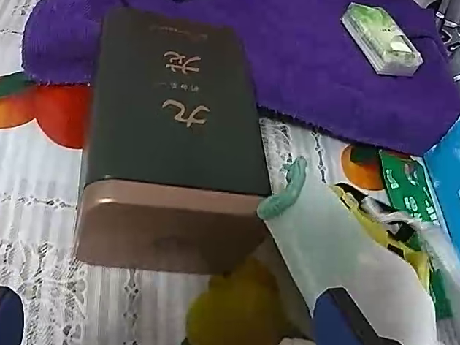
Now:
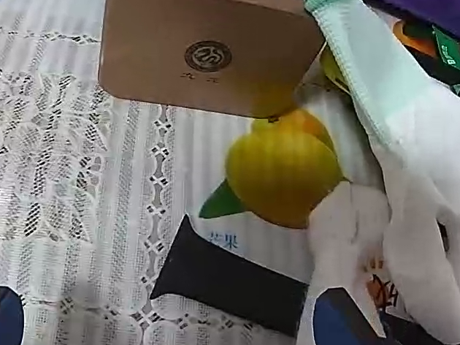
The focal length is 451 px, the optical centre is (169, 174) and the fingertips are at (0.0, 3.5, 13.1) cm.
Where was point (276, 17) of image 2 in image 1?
[231, 219]
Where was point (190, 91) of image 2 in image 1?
[155, 259]
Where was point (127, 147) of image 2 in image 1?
[102, 314]
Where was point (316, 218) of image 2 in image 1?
out of view
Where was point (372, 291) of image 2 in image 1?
out of view
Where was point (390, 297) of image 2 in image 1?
out of view
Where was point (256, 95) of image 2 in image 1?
[212, 263]
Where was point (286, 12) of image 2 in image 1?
[241, 215]
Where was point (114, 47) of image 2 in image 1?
[88, 236]
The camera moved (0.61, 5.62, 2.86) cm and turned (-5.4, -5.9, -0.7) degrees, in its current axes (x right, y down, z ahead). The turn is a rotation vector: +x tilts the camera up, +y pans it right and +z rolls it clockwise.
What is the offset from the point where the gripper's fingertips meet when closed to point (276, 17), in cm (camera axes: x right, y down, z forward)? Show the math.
Match in image 1: (231, 219)
Lens distortion: large, but it mostly cancels out here
With the camera's turn undone = (231, 219) rotated by (5.4, 5.9, 0.7) degrees = (278, 178)
Disparity in y = 178 - 17 = 161 px
Pixels from centre = 178 - 174 = 4 px
Depth = (focal length * move down - pixels from centre * move ahead) / disparity = (451 * 5.62 - 4 * 2.86) / 161 = (2534.62 - 11.44) / 161 = 2523.18 / 161 = 15.7 cm
Right of the camera: about 4.0 cm
Down from the camera: about -5.9 cm
From the fingertips = (right, down, depth) - fingertips = (4.0, -5.9, 15.7) - (0.0, 3.5, 13.1) = (4.0, -9.4, 2.6) cm
Would closing now pinch that exact spot? no
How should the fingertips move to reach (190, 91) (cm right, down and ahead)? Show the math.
Match in image 1: (155, 259)
Lens distortion: small
With the camera's turn undone = (155, 259) rotated by (5.4, 5.9, 0.7) degrees = (201, 216)
Disparity in y = 216 - 91 = 125 px
Pixels from centre = 216 - 174 = 42 px
Depth = (focal length * move down - pixels from centre * move ahead) / disparity = (451 * 5.62 - 42 * 2.86) / 125 = (2534.62 - 120.12) / 125 = 2414.5 / 125 = 19.3 cm
Right of the camera = (x - centre x) * depth / focal length = (190 - 169) * 19.3 / 451 = 0.9 cm
Down from the camera = (y - centre y) * depth / focal length = (91 - 174) * 19.3 / 451 = -3.6 cm
From the fingertips = (right, down, depth) - fingertips = (0.9, -3.6, 19.3) - (0.0, 3.5, 13.1) = (0.9, -7.1, 6.2) cm
Would closing now pinch that exact spot? no
